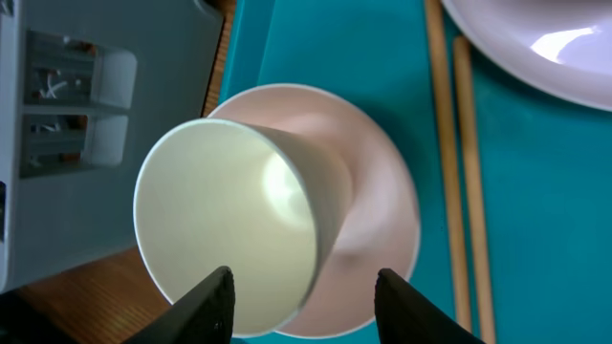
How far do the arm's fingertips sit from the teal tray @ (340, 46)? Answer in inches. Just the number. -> 5.0
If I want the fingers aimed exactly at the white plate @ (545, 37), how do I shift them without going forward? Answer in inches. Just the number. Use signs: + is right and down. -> [4.1, -2.7]
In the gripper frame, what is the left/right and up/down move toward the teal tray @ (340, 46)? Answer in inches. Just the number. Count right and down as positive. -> [0.8, -2.5]
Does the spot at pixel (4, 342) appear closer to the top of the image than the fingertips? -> no
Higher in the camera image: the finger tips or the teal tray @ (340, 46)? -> the teal tray @ (340, 46)
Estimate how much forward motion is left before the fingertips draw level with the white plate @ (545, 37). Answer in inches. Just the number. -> 2.8
